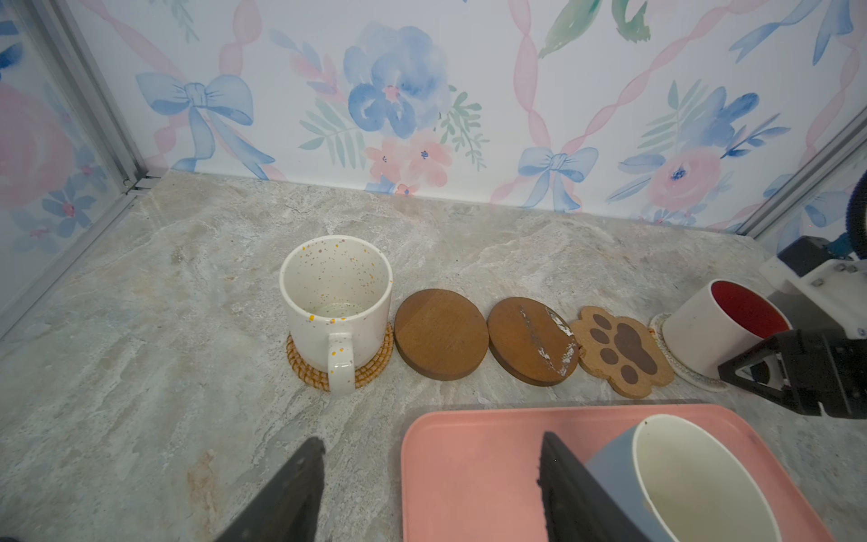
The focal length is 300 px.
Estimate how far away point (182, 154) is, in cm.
47.2
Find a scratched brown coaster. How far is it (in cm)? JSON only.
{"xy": [534, 347], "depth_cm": 34.6}
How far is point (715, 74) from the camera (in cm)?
46.5
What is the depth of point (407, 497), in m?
0.239
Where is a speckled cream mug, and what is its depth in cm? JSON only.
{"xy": [335, 273], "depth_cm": 29.9}
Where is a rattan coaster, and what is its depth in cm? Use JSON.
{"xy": [311, 375], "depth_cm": 28.7}
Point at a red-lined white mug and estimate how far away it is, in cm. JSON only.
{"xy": [724, 319], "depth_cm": 32.4}
